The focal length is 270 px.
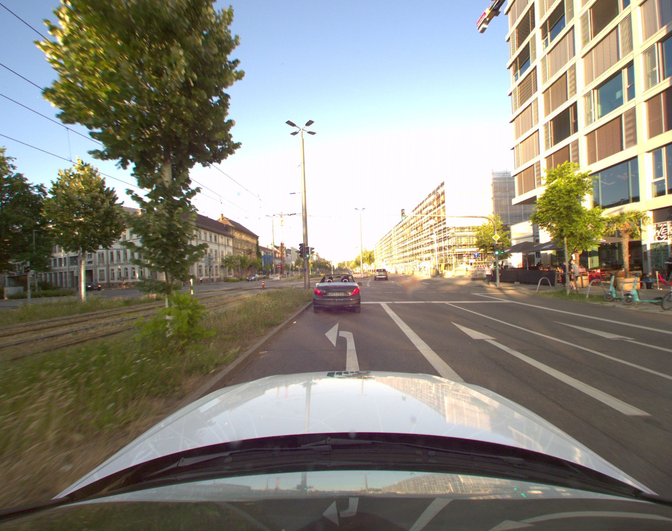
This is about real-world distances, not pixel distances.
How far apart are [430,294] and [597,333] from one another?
983 centimetres

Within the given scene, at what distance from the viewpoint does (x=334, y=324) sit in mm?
7375

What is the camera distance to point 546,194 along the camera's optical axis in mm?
12952

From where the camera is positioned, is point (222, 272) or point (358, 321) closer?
point (358, 321)

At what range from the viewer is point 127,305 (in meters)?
14.0

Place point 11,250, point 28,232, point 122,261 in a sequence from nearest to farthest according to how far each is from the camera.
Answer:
1. point 11,250
2. point 28,232
3. point 122,261

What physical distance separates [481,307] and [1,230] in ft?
178

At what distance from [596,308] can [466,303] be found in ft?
14.3

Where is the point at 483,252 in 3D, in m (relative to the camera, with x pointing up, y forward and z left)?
(1.45, 30.38, -17.09)

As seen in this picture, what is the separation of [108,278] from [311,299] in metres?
65.7

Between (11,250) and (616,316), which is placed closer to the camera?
(616,316)

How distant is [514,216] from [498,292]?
51409mm

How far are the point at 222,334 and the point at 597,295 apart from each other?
15.8 metres

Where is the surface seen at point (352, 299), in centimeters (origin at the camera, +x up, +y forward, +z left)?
(-116, 911, -58)

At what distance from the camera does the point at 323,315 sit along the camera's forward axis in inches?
356

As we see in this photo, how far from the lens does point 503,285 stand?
20.4 metres

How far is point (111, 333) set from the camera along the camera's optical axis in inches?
271

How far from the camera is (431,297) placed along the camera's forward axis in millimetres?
13861

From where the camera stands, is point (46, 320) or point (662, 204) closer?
point (46, 320)

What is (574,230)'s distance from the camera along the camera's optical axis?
41.2 ft

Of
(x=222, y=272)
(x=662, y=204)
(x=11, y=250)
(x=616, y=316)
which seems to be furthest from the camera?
(x=222, y=272)

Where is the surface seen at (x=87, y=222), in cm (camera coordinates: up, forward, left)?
(216, 1432, 1276)

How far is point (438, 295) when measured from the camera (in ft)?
50.1
